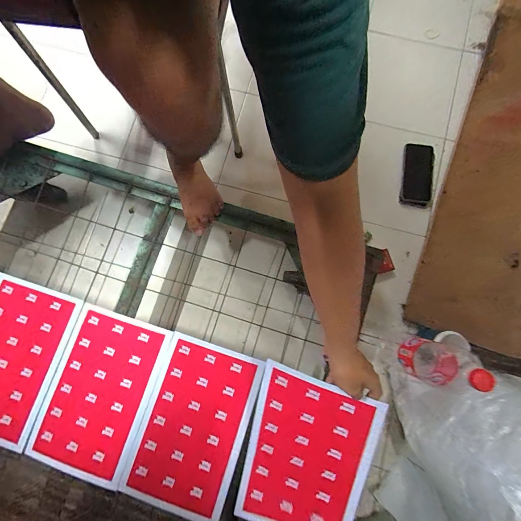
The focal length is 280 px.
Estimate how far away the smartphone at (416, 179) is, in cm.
75.6
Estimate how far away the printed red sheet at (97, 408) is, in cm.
58.8
